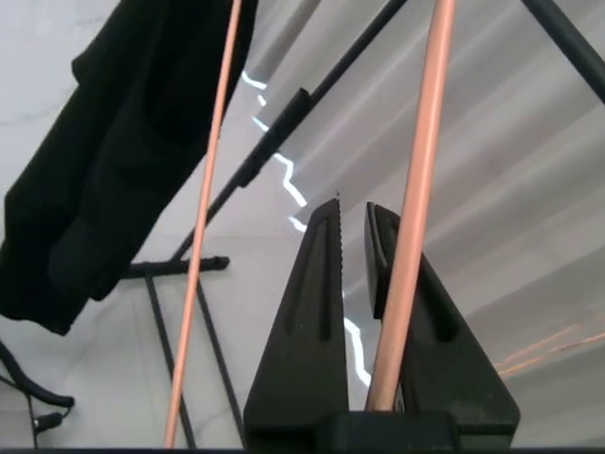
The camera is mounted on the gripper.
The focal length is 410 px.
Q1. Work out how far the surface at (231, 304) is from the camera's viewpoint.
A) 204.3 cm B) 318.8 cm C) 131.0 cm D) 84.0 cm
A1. C) 131.0 cm

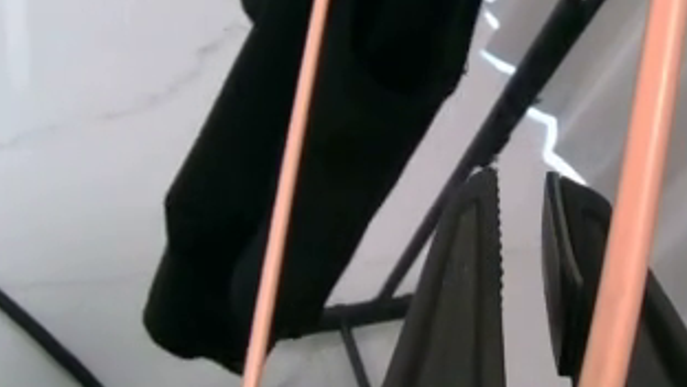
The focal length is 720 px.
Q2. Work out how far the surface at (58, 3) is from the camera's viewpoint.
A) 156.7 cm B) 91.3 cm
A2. A) 156.7 cm

